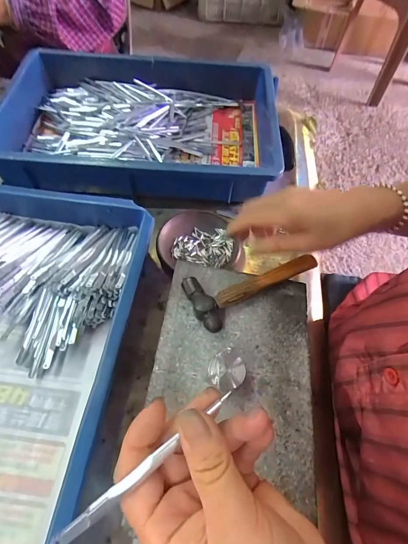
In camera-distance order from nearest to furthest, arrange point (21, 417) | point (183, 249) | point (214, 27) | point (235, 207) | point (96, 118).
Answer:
point (21, 417), point (183, 249), point (235, 207), point (96, 118), point (214, 27)

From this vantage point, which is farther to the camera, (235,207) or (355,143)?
(355,143)

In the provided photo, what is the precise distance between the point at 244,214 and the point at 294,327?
0.420 feet

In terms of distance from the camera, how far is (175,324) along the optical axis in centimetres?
31.8

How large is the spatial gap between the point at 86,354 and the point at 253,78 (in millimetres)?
567

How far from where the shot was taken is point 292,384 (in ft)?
0.951

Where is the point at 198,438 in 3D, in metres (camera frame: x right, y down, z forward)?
(-0.003, 0.084, 0.155)

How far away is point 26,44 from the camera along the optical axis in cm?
82.1

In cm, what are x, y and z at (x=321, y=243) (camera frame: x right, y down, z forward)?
(11.8, -2.8, 30.9)

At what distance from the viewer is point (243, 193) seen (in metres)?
0.457

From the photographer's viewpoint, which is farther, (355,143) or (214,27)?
(214,27)

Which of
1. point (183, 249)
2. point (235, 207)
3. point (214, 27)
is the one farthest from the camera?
point (214, 27)

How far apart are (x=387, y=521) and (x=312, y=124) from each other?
62.4cm

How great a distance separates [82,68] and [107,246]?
1.410 ft

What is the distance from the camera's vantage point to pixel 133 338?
0.363 meters

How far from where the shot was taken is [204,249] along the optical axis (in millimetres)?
433

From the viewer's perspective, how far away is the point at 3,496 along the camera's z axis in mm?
280

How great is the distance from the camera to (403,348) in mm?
232

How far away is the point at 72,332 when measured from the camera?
1.099ft

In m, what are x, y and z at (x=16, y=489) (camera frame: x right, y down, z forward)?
(-0.172, 0.200, 0.283)

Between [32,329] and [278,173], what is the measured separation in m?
0.359

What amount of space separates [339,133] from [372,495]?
1.578m
